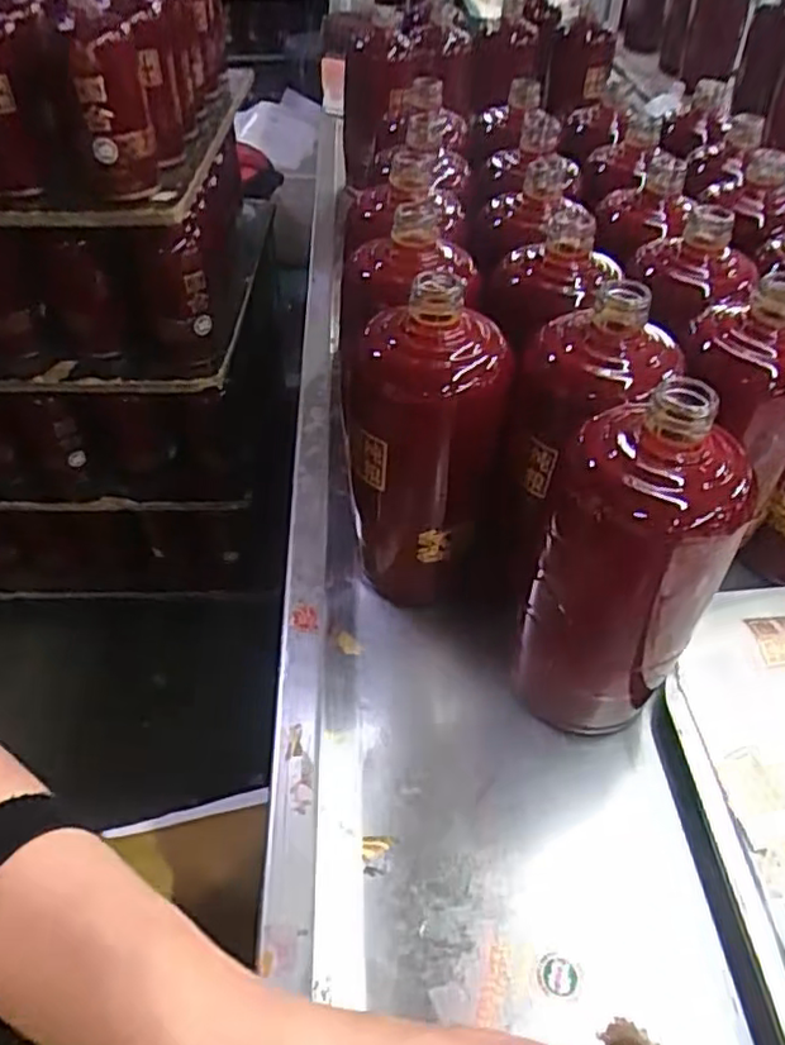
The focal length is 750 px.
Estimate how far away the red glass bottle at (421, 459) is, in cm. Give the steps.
Edge pixels: (449, 272), (384, 599)
True size ~ 18.5 cm
Size in the image = sqrt((449 - 384)**2 + (599 - 272)**2) = 333 px
Distance from the camera = focal length * true size / size in the image = 750 * 18.5 / 333 = 41.7 cm
